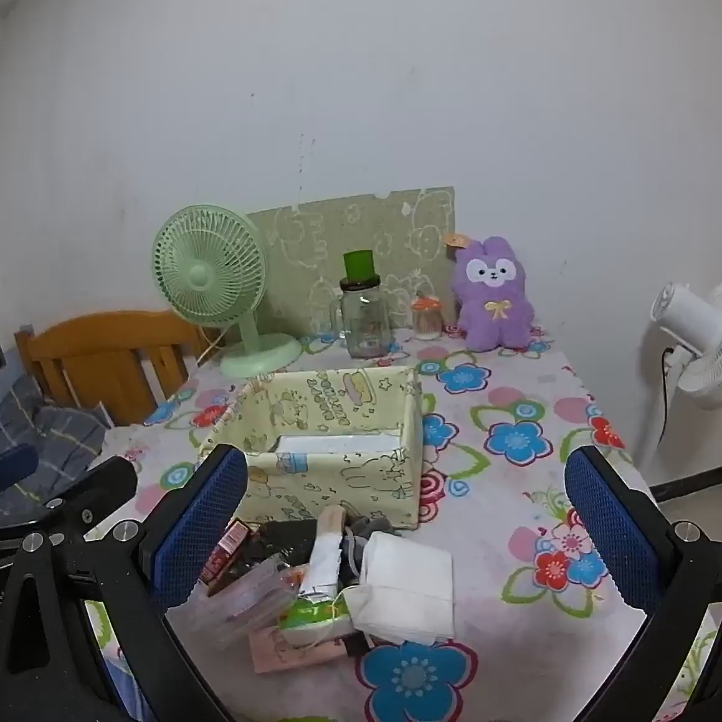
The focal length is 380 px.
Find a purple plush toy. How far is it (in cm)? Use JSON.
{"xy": [489, 276], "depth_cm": 66.5}
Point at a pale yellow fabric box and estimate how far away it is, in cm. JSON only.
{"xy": [375, 402], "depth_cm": 43.5}
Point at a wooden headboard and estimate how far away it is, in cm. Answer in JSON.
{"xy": [95, 354], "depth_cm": 85.2}
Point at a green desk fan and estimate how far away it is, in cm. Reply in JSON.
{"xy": [209, 259], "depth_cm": 54.0}
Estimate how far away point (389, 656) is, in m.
0.208
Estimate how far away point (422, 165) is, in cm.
68.8
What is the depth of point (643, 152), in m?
0.637
